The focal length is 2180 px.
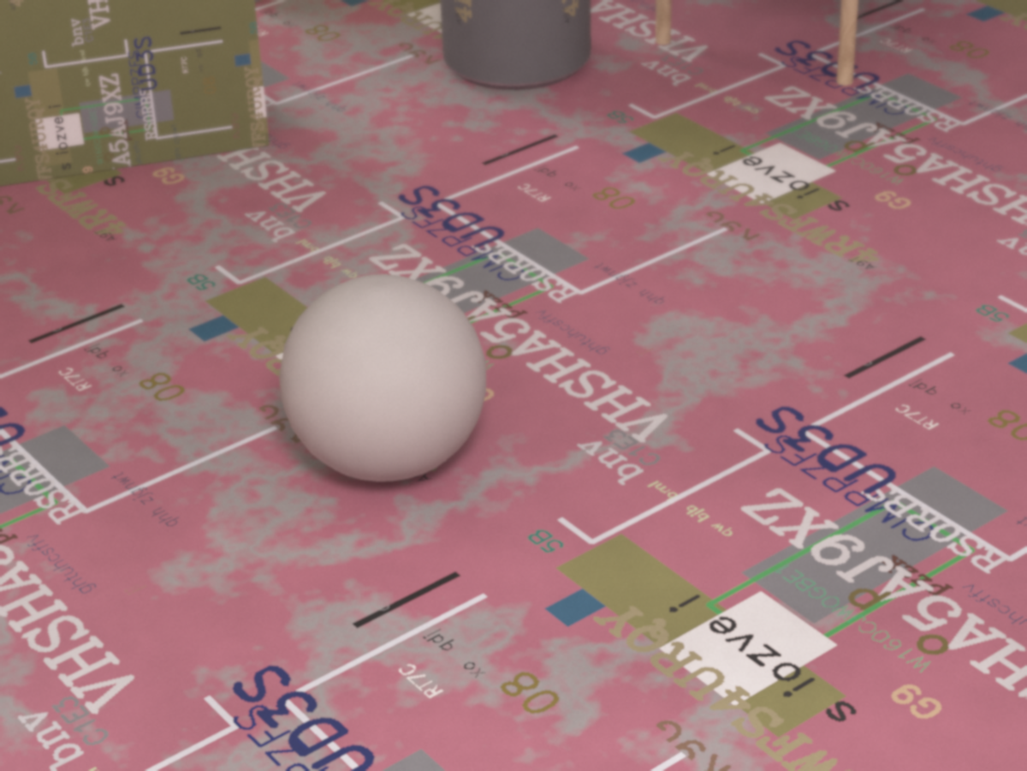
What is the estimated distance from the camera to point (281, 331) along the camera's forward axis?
0.793 metres

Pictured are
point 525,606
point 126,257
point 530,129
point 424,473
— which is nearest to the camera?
point 525,606

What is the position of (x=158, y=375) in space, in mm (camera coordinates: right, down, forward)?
(-125, -3, 771)

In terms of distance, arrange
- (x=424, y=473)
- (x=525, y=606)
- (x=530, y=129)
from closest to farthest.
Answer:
1. (x=525, y=606)
2. (x=424, y=473)
3. (x=530, y=129)

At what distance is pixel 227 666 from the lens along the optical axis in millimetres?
641

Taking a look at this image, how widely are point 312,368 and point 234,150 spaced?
0.838 feet

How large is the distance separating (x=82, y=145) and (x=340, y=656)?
32.9cm

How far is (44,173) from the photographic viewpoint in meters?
0.893

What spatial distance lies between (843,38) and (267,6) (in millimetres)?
277

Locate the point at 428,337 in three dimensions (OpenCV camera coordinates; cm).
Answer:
(-2.6, -1.5, 67.8)

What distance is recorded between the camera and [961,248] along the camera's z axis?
0.829 meters

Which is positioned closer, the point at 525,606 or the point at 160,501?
the point at 525,606

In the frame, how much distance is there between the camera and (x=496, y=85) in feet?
3.108

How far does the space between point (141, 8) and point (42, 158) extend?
76mm

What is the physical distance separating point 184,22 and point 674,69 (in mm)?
222

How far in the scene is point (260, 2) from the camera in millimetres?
1038

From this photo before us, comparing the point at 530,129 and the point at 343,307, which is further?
the point at 530,129

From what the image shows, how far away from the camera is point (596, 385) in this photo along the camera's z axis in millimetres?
758

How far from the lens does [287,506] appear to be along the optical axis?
2.313ft

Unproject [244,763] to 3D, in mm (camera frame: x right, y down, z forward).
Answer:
(-75, 105, 607)

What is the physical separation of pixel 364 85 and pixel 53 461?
29.2 centimetres

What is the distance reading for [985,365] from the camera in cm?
76.2
